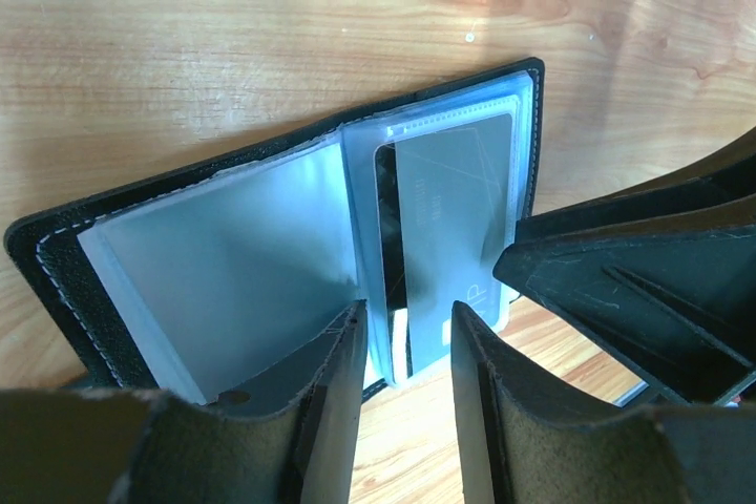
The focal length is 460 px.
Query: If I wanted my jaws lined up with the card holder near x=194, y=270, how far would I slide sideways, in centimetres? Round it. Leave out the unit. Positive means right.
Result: -5
